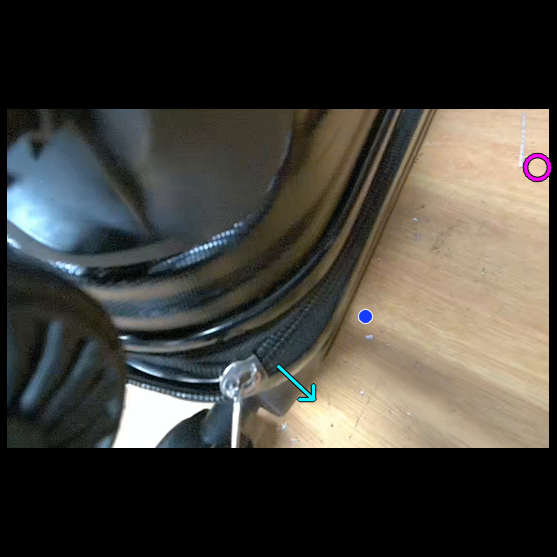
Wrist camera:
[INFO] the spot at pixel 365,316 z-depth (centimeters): 21.8
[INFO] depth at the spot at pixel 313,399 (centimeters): 19.7
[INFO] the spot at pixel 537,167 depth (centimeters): 25.9
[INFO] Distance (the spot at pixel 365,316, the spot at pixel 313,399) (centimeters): 5.9
